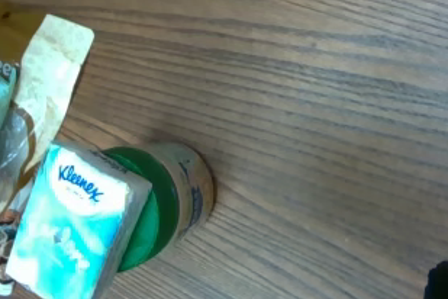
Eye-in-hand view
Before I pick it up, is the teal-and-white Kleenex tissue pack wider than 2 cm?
Yes.

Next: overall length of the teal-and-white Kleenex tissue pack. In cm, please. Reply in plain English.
Probably 7.6 cm.

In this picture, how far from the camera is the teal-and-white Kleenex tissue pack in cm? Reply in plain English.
Its depth is about 22.1 cm.

